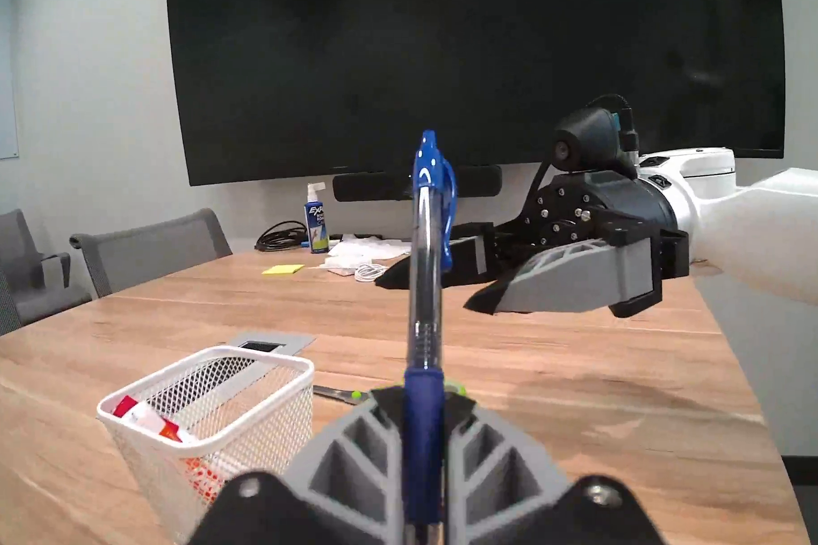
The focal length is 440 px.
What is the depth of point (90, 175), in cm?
170.7
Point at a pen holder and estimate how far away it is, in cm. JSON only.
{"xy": [254, 362], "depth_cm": 28.4}
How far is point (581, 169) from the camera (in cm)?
25.2
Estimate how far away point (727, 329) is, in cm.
109.1
